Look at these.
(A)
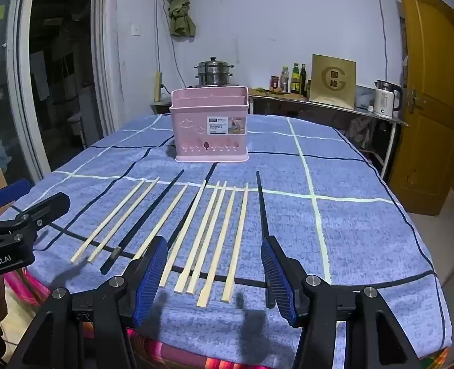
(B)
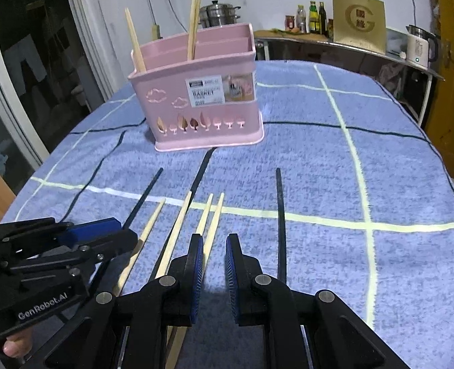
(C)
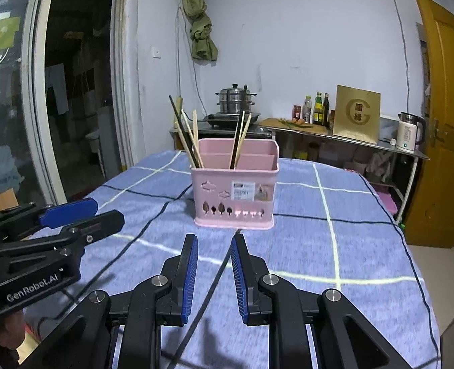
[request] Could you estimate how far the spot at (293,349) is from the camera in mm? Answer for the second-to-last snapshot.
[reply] Relative to the camera, the spot at (293,349) sits at a depth of 44 millimetres.
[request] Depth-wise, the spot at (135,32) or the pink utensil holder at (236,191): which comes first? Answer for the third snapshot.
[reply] The spot at (135,32) and the pink utensil holder at (236,191) differ in depth, and the closer of them is the pink utensil holder at (236,191).
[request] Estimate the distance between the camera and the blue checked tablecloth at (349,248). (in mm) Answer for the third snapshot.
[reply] The distance from the camera to the blue checked tablecloth at (349,248) is 289 millimetres.
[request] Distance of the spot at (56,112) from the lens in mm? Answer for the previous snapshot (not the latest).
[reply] The distance between the lens and the spot at (56,112) is 2302 millimetres.
